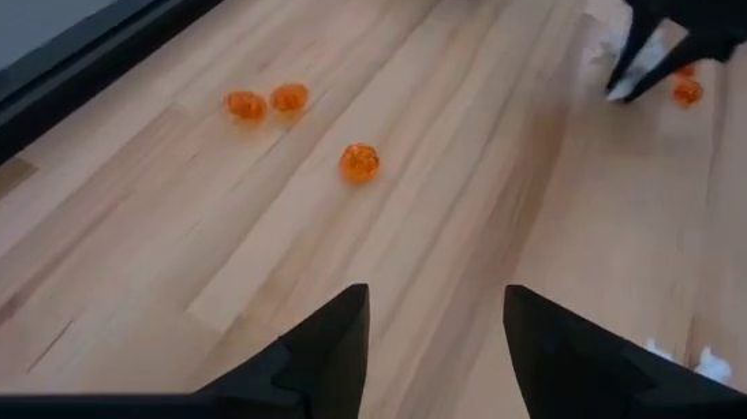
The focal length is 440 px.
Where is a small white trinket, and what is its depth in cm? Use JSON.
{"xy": [712, 362], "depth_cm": 25.0}
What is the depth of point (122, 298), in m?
0.213
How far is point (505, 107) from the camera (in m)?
0.329
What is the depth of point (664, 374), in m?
0.064
